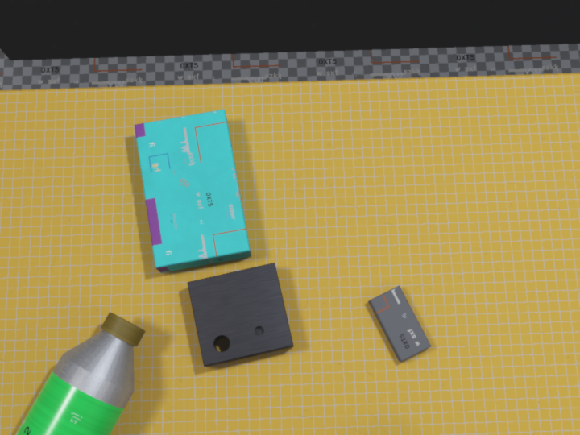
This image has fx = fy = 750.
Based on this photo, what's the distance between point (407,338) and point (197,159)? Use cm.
21.2
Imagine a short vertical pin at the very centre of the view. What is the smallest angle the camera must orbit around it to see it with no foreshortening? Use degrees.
77
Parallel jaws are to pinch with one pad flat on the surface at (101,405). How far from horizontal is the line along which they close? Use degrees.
50
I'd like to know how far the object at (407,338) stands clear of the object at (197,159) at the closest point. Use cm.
9.8
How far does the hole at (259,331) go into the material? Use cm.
0.5
